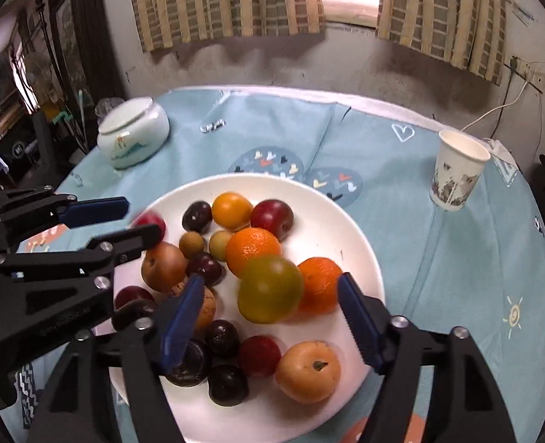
Which one's nearer, the white plate located at (350, 220) or the yellow-green fruit located at (270, 288)? In this photo, of the white plate located at (350, 220) and the yellow-green fruit located at (270, 288), the one closer to the camera is the yellow-green fruit.
Checking: how far is the oranges located at (252, 248) from my camera right now? By my estimate, the oranges located at (252, 248) are 171 mm from the camera.
Estimate the extra distance from the camera to the pale green lidded jar located at (133, 131) compared with the surface at (75, 219). The range offset of the pale green lidded jar located at (133, 131) beyond the surface at (75, 219) is 164 mm.
Depth-wise, how much farther is the paper cup located at (458, 169) than the surface at (360, 335)? The paper cup located at (458, 169) is more remote from the camera than the surface at (360, 335) by 101 mm.
The surface at (203, 233) — depth? Along the camera's viewing axis, the surface at (203, 233) is 228 mm out.
